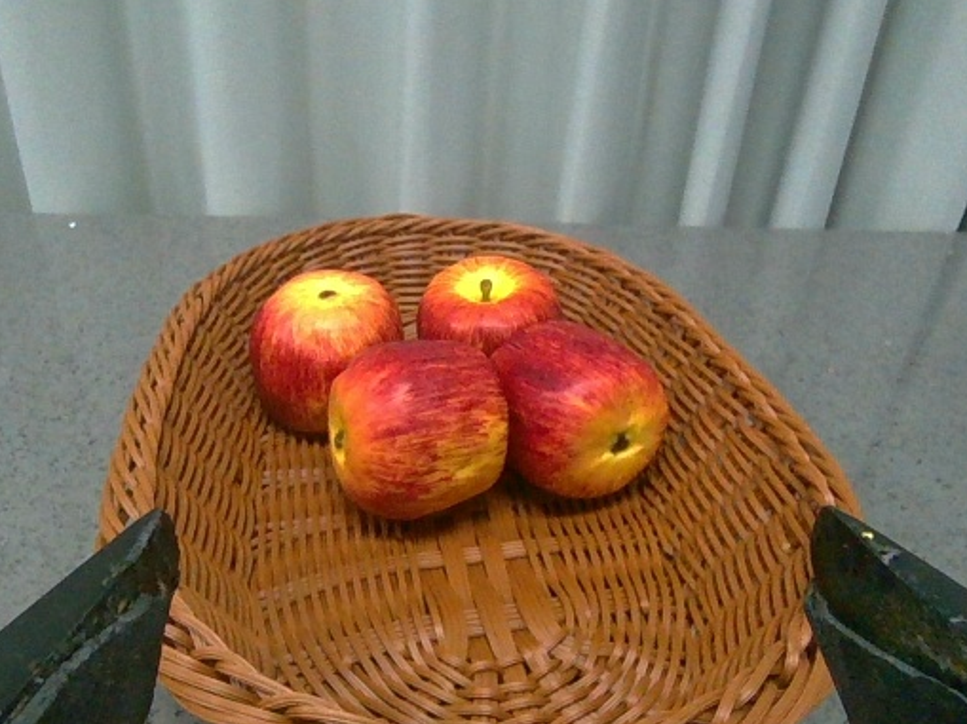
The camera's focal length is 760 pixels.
gripper translation to the brown wicker basket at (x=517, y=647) - right 3cm, down 14cm, forward 9cm
